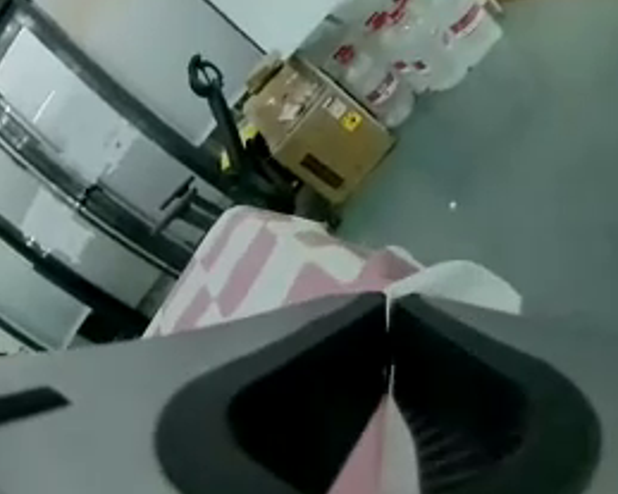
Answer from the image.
Is pixel <356, 34> nearer to the camera than pixel <206, 316>, or the other way round?
a. pixel <206, 316>
b. pixel <356, 34>
=> a. pixel <206, 316>
Estimate, in the real 3D scene, the distance from pixel <153, 34> to pixel <206, 316>.
a. 1.68 m
b. 2.65 m
c. 4.18 m
d. 6.59 m
=> b. 2.65 m
Which sits closer to the camera, pixel <368, 141> or pixel <156, 151>, in this frame?
a. pixel <368, 141>
b. pixel <156, 151>
=> a. pixel <368, 141>
